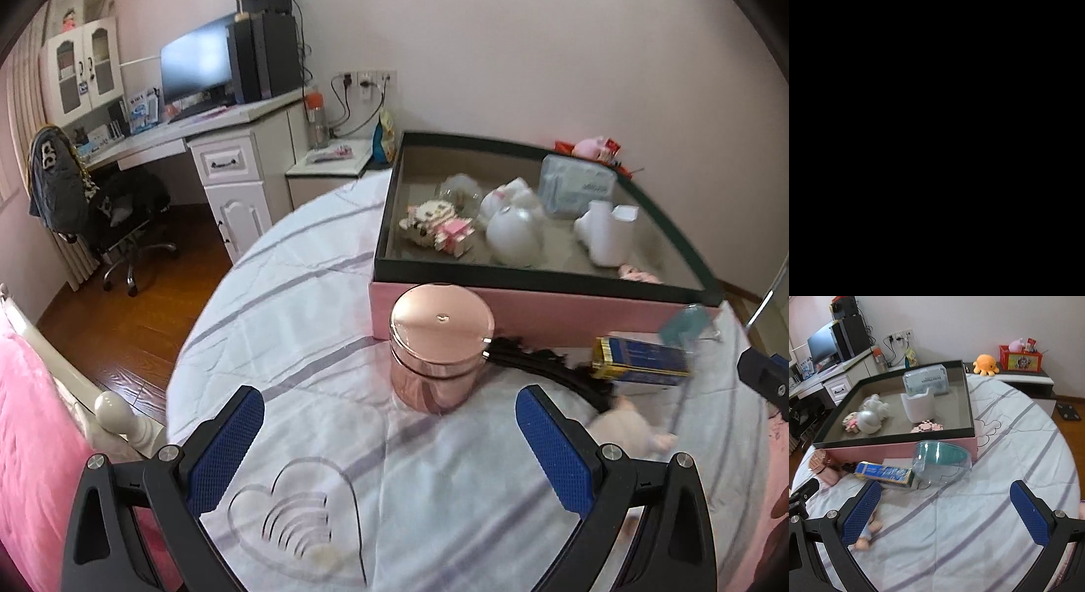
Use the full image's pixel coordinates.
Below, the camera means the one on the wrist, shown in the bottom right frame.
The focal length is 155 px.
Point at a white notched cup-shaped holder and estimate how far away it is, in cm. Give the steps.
Pixel: (917, 408)
Edge pixels: (904, 409), (934, 403)
Apparent span = √((934 - 904)² + (409 - 403)²) = 31 px
True span ≈ 5.1 cm
Distance = focal length · true span / apparent span = 155 · 5.1 / 31 = 25.5 cm
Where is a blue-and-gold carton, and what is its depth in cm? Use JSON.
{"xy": [884, 473], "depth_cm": 17.3}
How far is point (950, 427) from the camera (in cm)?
25.3
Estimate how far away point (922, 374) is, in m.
0.29
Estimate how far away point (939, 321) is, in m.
1.01
